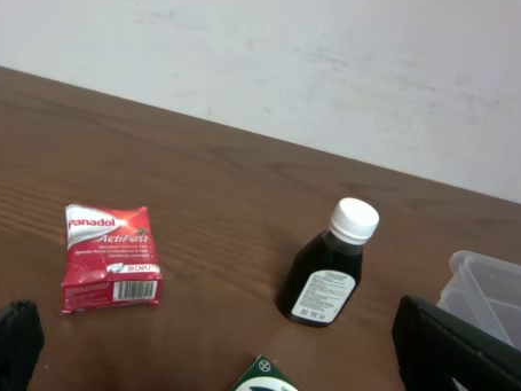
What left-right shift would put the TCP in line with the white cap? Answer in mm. Right: 101 mm.
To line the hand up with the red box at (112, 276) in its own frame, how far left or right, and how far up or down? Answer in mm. Left: 68 mm / down: 103 mm.
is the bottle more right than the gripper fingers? Yep.
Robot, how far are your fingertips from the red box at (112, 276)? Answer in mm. 185 mm.
